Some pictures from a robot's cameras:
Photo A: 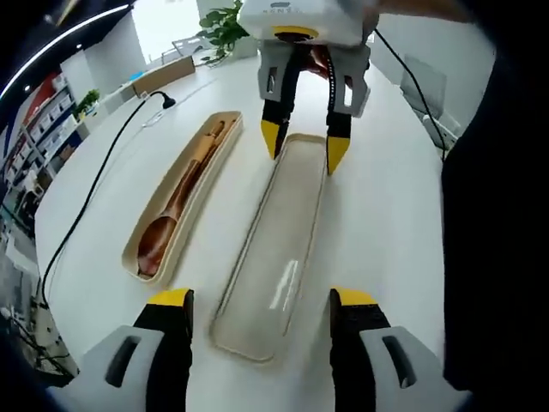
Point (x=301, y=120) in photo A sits 25 centimetres from the camera.
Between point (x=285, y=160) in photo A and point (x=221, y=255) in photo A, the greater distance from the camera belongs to point (x=285, y=160) in photo A.
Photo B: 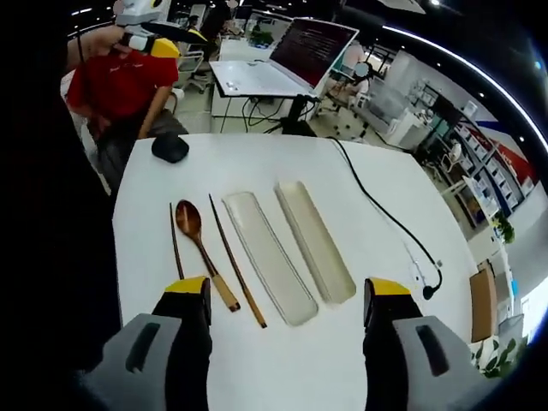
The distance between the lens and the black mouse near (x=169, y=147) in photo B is 31 centimetres.
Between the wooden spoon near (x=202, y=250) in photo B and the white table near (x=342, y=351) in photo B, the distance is 27 centimetres.
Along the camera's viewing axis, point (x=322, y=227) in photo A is 15 centimetres out.
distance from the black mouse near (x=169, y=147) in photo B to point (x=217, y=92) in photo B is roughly 165 centimetres
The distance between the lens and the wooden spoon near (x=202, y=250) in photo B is 24 centimetres.
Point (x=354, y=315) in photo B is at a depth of 24 centimetres.
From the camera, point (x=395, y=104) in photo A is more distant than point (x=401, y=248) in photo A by 17 centimetres.
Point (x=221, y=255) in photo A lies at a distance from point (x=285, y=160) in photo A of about 12 centimetres.
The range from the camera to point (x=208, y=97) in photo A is 35 centimetres.
